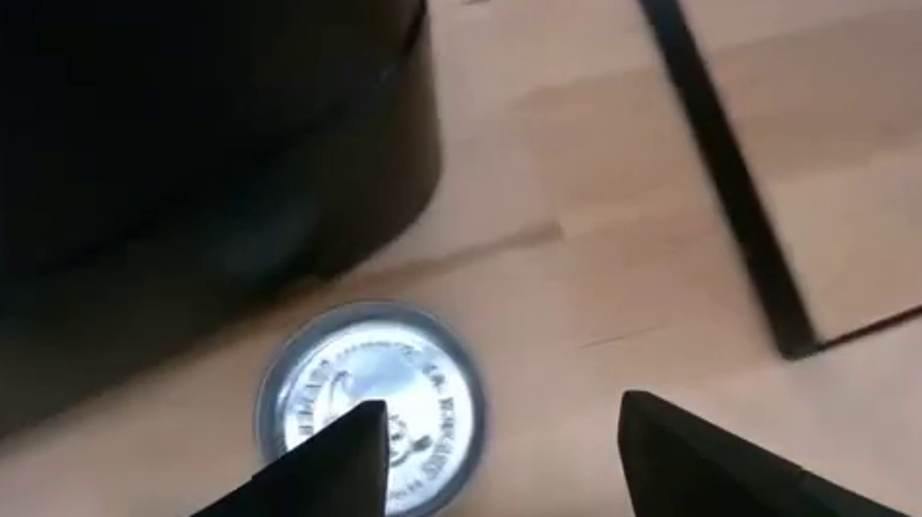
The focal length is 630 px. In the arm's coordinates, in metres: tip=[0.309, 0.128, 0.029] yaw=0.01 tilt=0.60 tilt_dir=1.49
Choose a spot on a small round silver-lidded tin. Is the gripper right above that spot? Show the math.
Small round silver-lidded tin: at (427, 409)
Where the gripper would land: (479, 438)
Gap right in the image ≈ -0.012 m
Gap up in the image ≈ 0.006 m
Image right, in the arm's axes = (cos(yaw), sin(yaw)) = (cos(0.01), sin(0.01)) = (1.000, 0.010)
Image up, in the arm's axes = (-sin(yaw), cos(yaw)) = (-0.010, 1.000)
Move = gap right * image right + gap up * image up = -0.012 * (1.000, 0.010) + 0.006 * (-0.010, 1.000) = (-0.012, 0.006) m
Goal = tip + move = (0.309, 0.128) + (-0.012, 0.006) = (0.297, 0.134) m
Distance to move = sqrt((-0.012)^2 + 0.006^2) = 0.013 m
Lined up (within 0.02 m)? 0.013 < 0.02, so yes
